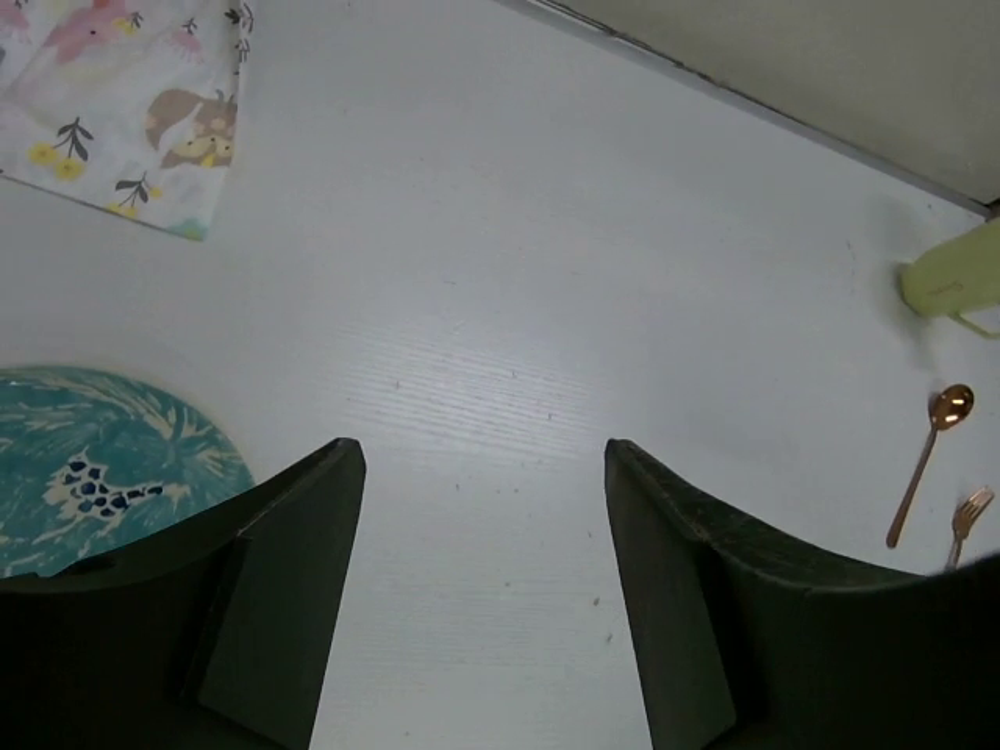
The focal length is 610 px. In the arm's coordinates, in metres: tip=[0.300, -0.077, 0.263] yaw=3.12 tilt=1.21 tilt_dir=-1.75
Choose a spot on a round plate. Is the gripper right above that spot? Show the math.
Round plate: at (110, 460)
Going straight down, the gripper lands at: (334, 518)
Error right in the picture ~ -0.122 m
Error up in the picture ~ 0.026 m
Picture right, in the arm's axes = (cos(yaw), sin(yaw)) = (cos(3.12), sin(3.12)) = (-1.000, 0.022)
Picture up, in the arm's axes = (-sin(yaw), cos(yaw)) = (-0.022, -1.000)
Move = error right * picture right + error up * picture up = -0.122 * (-1.000, 0.022) + 0.026 * (-0.022, -1.000) = (0.121, -0.029) m
Target = tip + move = (0.300, -0.077) + (0.121, -0.029) = (0.421, -0.106) m
Distance to move = sqrt(0.121**2 + (-0.029)**2) = 0.124 m
Lined up (within 0.02 m)? 0.124 >= 0.02, so no
